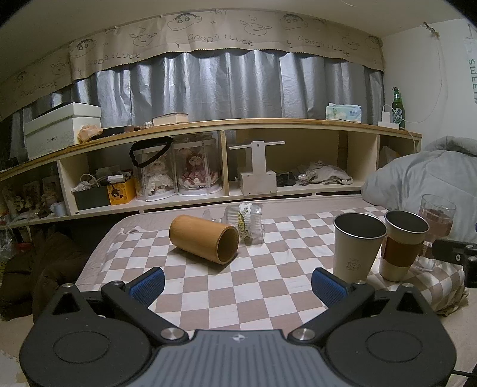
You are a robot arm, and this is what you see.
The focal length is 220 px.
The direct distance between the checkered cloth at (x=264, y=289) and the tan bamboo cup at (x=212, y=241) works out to 4.5 inches.
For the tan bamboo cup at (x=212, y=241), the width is 2.6 inches.
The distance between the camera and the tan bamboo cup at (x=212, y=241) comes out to 14.3 inches.
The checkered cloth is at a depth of 12.8 inches.
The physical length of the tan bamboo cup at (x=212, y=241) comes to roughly 5.3 inches.
